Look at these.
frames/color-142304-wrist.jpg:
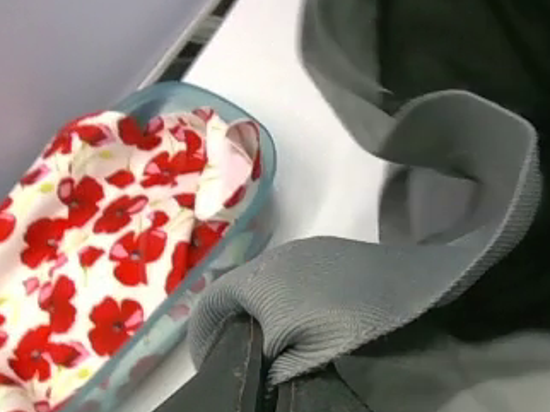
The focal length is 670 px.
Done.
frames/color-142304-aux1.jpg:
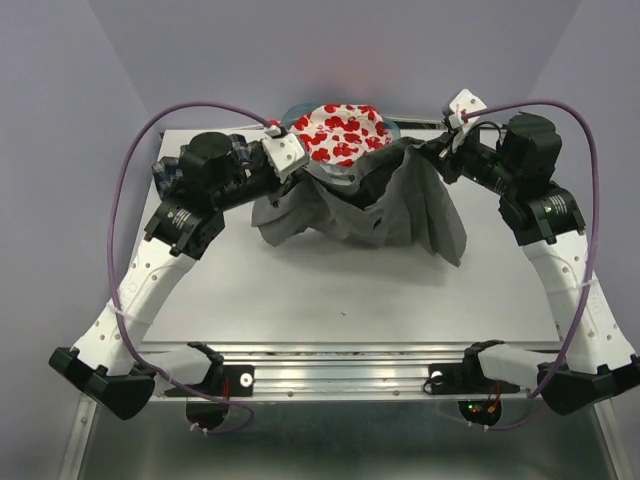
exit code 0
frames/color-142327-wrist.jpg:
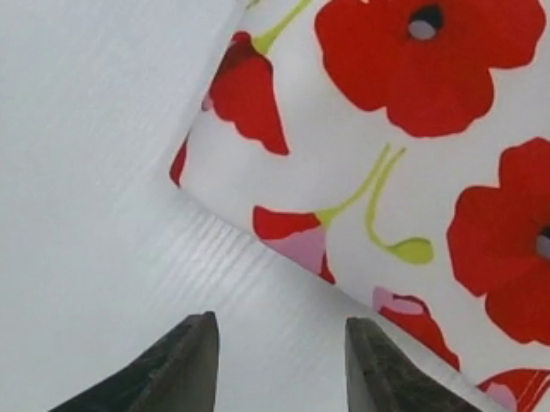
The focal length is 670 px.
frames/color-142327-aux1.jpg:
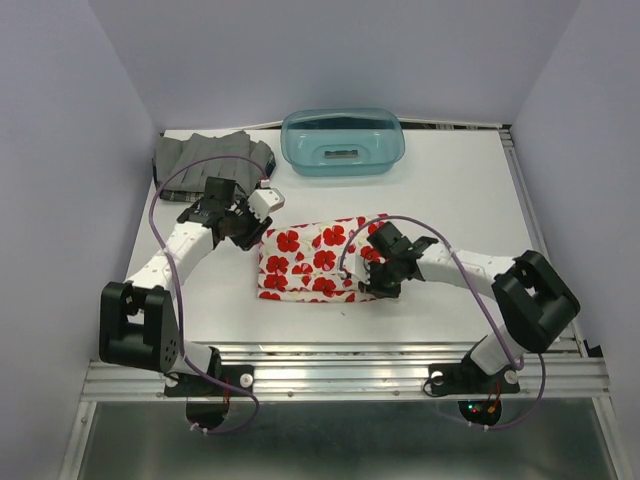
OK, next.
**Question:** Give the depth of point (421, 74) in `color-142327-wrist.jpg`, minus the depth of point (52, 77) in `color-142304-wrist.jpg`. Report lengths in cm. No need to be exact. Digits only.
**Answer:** -54

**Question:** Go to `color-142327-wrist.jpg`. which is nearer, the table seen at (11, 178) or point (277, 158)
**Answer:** point (277, 158)

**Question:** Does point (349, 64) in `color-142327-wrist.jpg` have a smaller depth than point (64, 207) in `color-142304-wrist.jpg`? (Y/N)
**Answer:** Y

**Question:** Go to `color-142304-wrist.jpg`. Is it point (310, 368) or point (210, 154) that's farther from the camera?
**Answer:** point (210, 154)

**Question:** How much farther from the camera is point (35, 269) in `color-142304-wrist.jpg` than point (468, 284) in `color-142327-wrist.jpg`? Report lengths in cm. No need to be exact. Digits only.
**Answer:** 49

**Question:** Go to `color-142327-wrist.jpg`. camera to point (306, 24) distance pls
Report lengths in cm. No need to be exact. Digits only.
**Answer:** 20

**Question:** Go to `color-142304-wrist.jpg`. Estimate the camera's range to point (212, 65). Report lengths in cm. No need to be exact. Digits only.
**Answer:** 81

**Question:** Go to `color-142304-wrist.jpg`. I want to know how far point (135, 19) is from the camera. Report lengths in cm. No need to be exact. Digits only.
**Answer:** 80

